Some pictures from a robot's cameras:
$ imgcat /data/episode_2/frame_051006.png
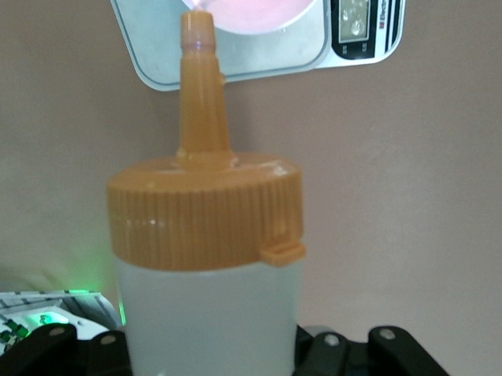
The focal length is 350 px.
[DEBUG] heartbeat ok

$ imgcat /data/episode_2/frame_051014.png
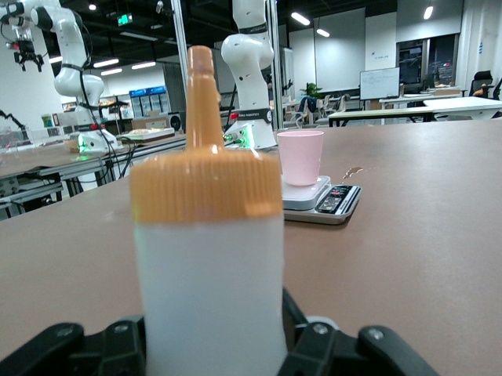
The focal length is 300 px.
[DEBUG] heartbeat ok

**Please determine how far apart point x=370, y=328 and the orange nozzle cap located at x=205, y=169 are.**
About 83 millimetres.

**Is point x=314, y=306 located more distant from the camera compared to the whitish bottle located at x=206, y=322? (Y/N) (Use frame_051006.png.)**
Y

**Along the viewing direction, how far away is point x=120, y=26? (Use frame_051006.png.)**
Close to 239 millimetres.

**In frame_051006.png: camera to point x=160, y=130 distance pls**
Roughly 332 millimetres.

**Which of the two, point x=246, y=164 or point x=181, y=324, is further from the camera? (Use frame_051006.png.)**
That's point x=246, y=164.

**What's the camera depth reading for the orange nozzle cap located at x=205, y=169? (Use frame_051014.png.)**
About 92 millimetres.

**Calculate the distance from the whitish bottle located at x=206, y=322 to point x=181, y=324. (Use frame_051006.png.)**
Straight line: 7 millimetres.

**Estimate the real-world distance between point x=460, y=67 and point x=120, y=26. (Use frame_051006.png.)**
Close to 263 millimetres.

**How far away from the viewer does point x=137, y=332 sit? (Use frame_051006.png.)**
The depth is 109 millimetres.

